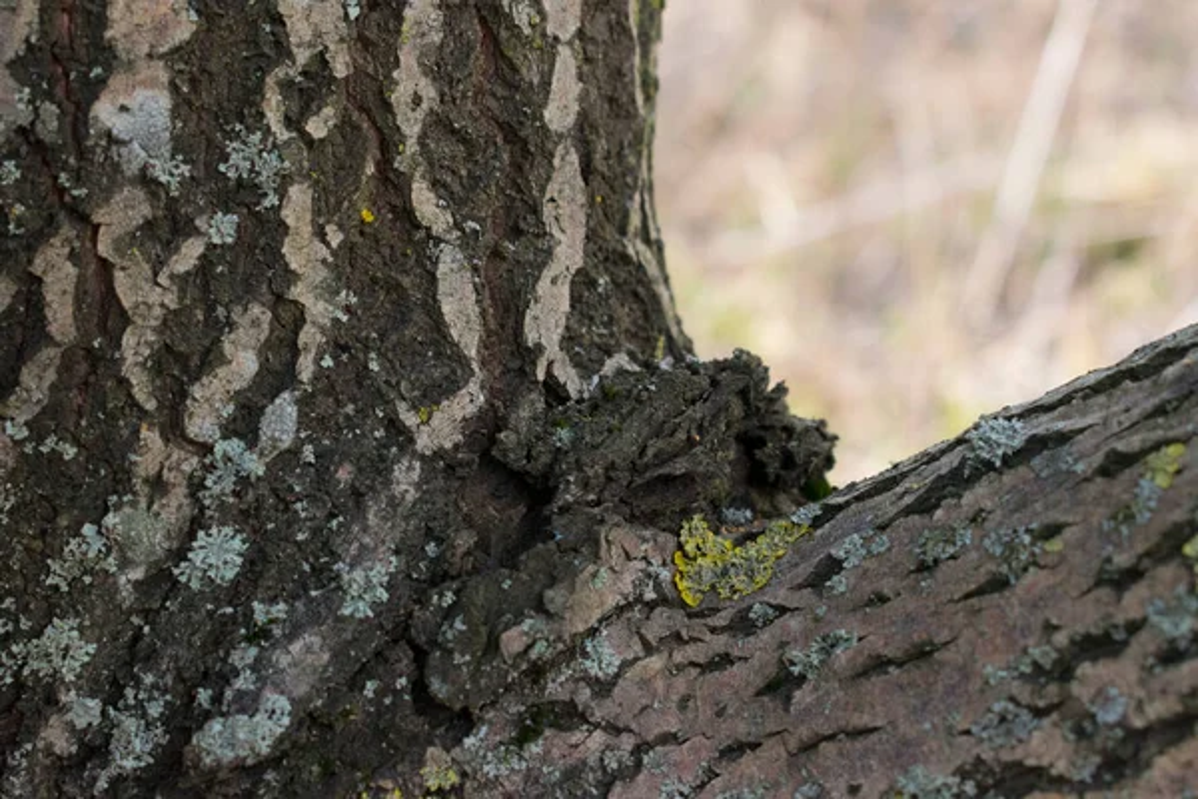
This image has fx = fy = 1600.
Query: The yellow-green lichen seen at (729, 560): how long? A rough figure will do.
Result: 5 cm.
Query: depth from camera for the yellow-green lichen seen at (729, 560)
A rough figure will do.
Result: 60 cm.
